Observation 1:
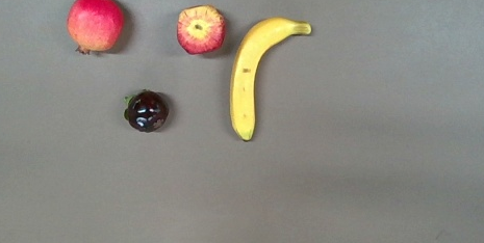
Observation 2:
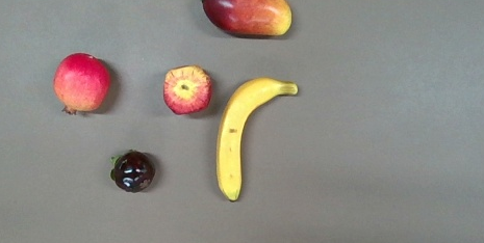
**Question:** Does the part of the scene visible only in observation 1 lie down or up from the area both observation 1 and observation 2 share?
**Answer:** down

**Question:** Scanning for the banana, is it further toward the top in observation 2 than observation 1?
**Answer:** no

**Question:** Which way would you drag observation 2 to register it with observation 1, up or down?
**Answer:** up

